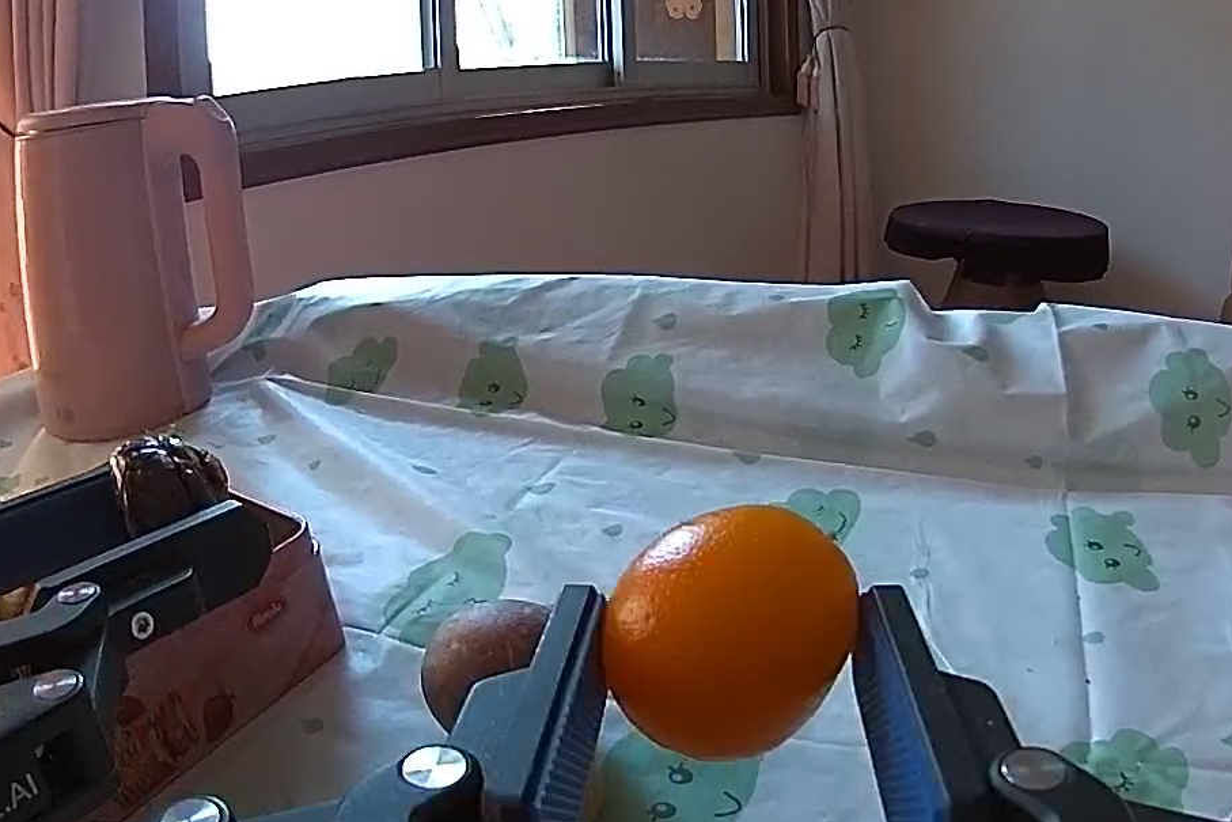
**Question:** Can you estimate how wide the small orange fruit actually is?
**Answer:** Roughly 1.3 inches

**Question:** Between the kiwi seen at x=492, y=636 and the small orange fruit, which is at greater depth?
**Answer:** The kiwi

